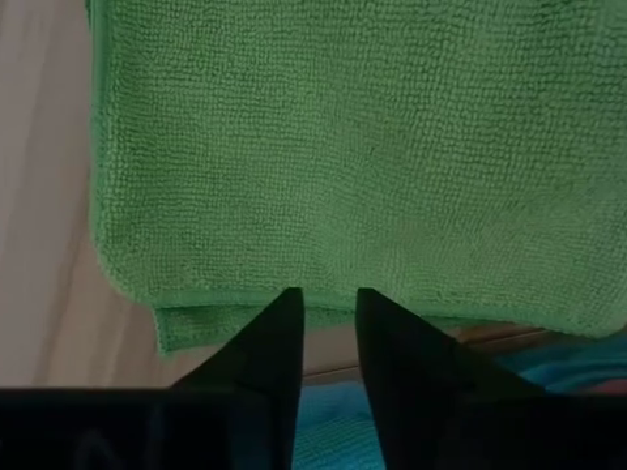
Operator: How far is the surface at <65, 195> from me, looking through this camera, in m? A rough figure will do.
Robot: 0.14 meters
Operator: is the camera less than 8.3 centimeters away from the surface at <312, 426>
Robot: No
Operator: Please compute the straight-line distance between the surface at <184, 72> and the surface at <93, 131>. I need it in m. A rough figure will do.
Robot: 0.03 meters
